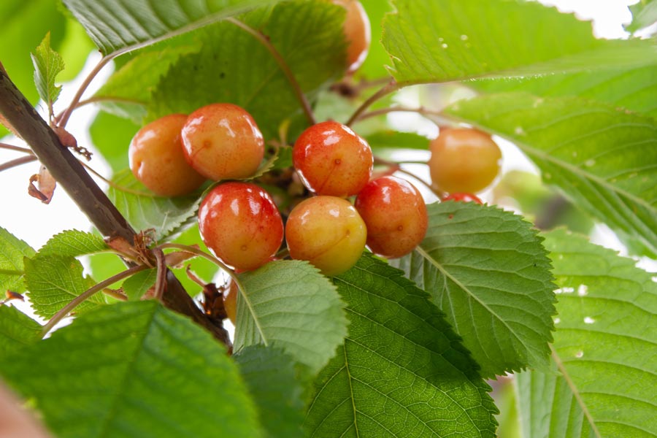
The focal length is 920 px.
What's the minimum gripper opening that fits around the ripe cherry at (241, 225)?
I'd say 0.021 metres.
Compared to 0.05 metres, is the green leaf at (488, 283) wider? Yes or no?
no
